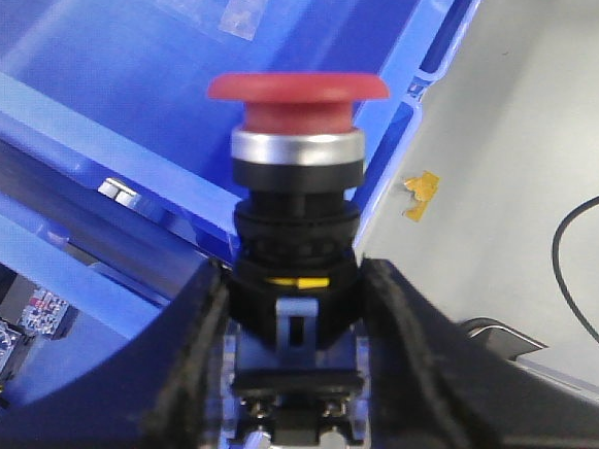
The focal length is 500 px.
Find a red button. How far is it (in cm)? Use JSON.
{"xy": [285, 103], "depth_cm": 9.2}
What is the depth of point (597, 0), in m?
1.388
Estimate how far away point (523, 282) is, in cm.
115.2
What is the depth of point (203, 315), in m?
0.092
